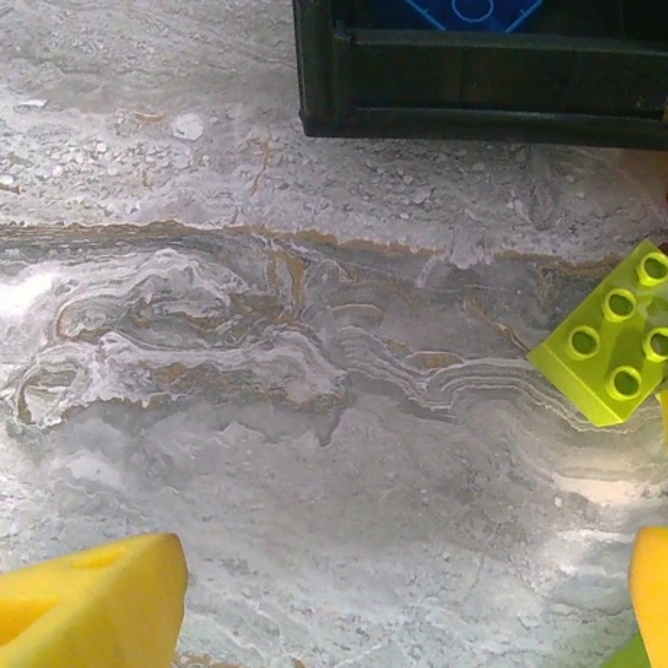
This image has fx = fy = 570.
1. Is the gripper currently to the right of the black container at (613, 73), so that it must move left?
nope
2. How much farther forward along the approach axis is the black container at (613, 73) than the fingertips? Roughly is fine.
around 0.10 m
